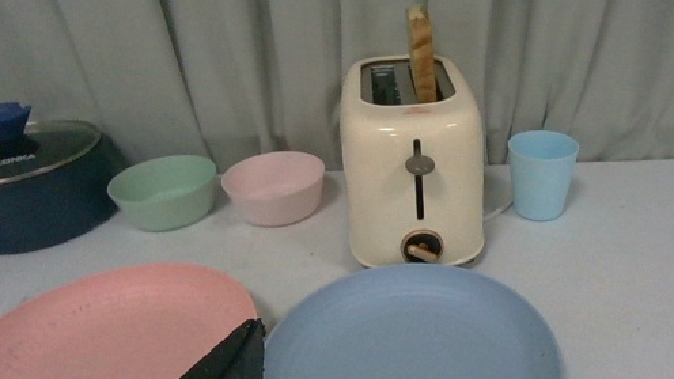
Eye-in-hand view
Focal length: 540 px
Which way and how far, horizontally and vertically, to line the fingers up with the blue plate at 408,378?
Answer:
left 0.017 meters, down 0.260 meters
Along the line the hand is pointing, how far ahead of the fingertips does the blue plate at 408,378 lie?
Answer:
0.219 meters
